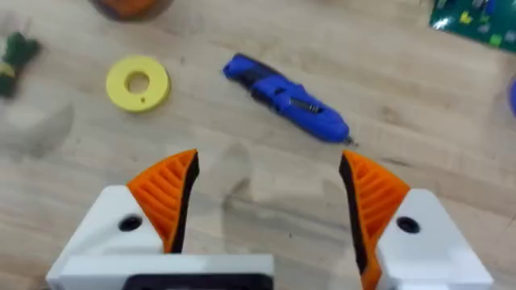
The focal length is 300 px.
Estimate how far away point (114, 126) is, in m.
0.438
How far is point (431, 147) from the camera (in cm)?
46.3
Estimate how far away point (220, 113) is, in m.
0.453
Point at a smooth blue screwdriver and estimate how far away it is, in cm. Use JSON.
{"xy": [287, 98], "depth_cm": 42.3}
